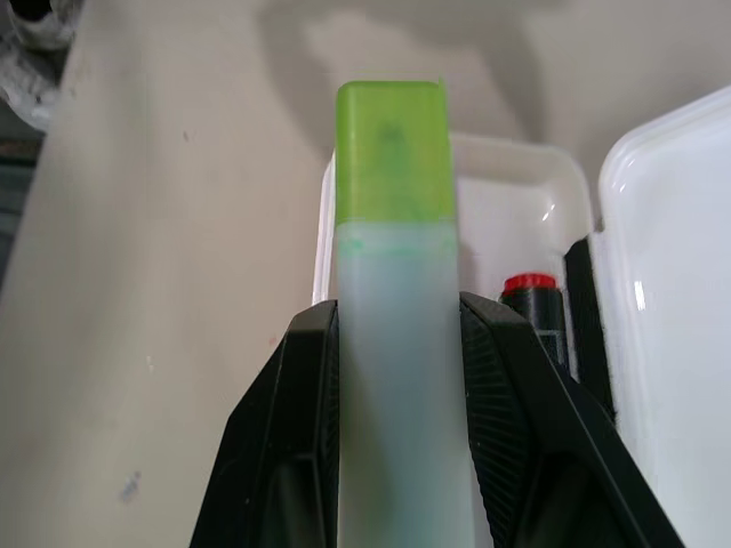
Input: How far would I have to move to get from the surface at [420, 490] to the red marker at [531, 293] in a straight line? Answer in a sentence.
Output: From the surface at [420, 490] to the red marker at [531, 293] it is 8.2 centimetres.
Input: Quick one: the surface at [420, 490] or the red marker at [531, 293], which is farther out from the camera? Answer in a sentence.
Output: Between the red marker at [531, 293] and the surface at [420, 490], the greater distance from the camera belongs to the red marker at [531, 293].
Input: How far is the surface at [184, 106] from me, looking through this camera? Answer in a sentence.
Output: Relative to the camera, the surface at [184, 106] sits at a depth of 16.2 centimetres.
